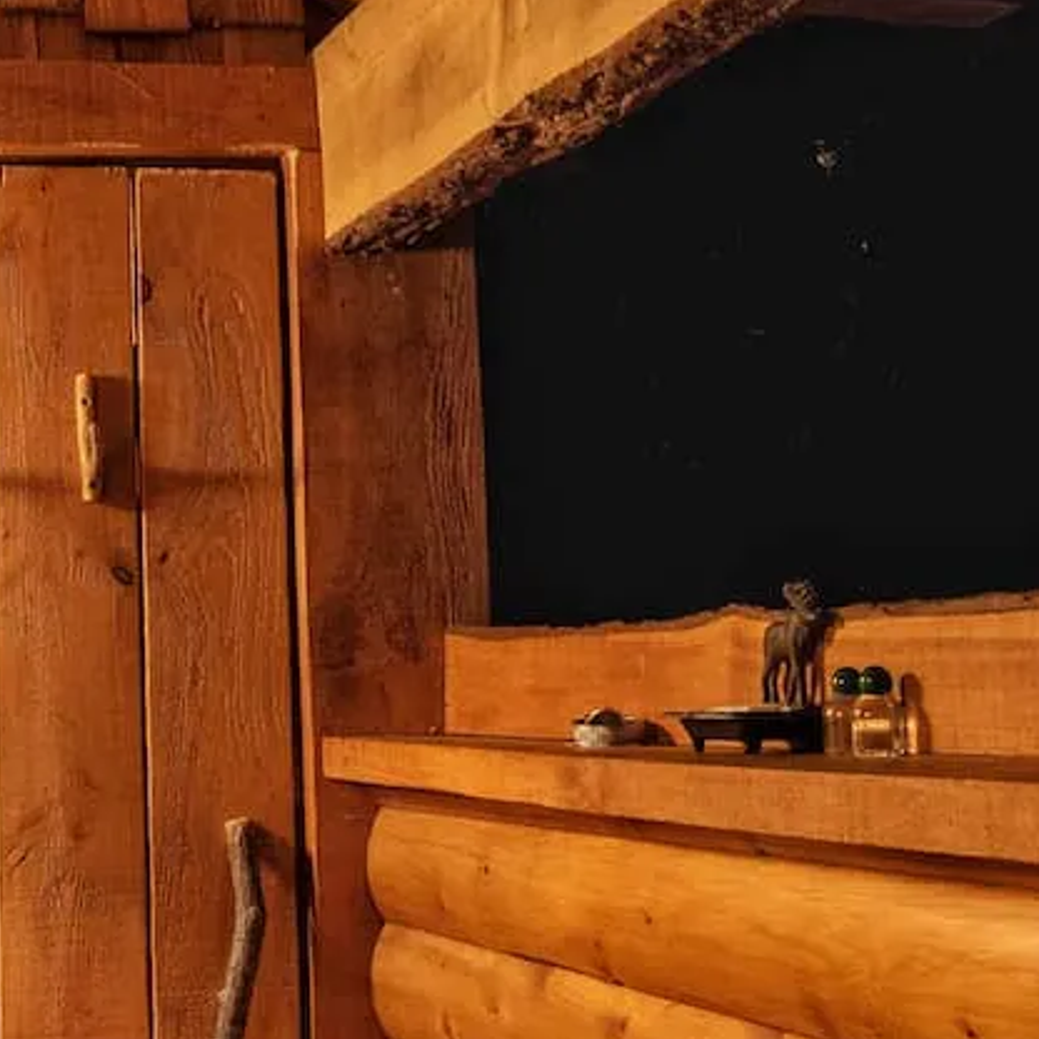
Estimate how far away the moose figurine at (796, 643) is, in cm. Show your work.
Opposite edges: (807, 579), (785, 707)
Real size ≈ 15.7 cm
Apparent size = √((807 − 785)² + (707 − 579)²) = 130 px
Focal length ≈ 2200 px
Depth = focal length × real size ÷ apparent size = 2200 × 15.7 ÷ 130 = 265.7 cm
